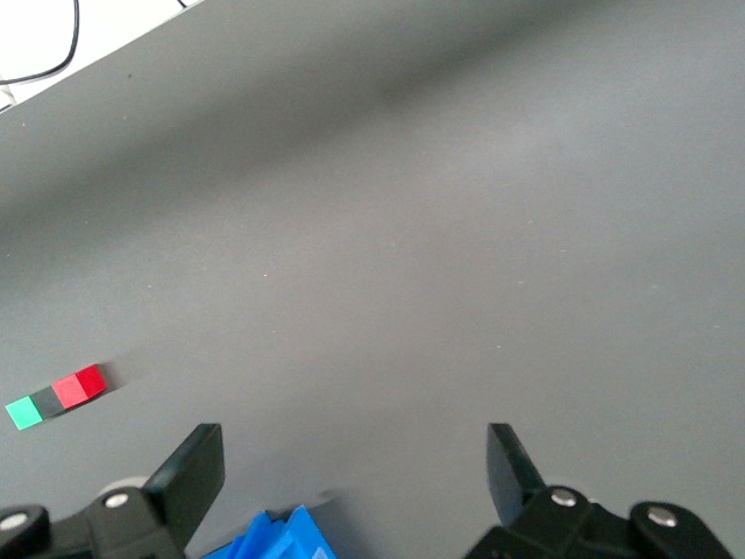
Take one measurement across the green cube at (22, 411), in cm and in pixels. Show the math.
Real span ≈ 3.7 cm
Endpoints: (16, 400), (31, 425)
Span in the image = √((31 − 16)² + (425 − 400)²) = 29 px
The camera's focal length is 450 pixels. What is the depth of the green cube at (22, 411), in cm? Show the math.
Distance = focal length × real span ÷ span in the image = 450 × 3.7 ÷ 29 = 57.4 cm
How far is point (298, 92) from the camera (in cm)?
50.9
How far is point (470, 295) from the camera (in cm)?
53.1
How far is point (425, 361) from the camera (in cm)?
54.6
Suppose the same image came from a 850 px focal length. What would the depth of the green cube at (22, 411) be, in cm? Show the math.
Distance = focal length × real span ÷ span in the image = 850 × 3.7 ÷ 29 = 108.4 cm
